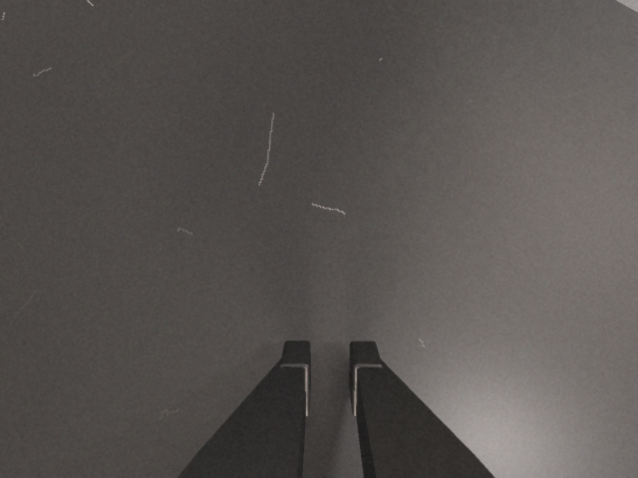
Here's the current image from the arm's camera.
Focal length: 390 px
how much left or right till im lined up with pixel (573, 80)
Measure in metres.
0.118 metres to the right.

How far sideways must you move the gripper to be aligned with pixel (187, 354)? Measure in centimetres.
Estimate: 4.6 centimetres to the left.

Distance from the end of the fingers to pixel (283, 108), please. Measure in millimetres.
Roughly 111 millimetres.

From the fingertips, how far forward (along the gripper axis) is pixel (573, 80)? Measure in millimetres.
Still 93 millimetres.

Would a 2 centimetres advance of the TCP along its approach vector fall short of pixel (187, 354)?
nope

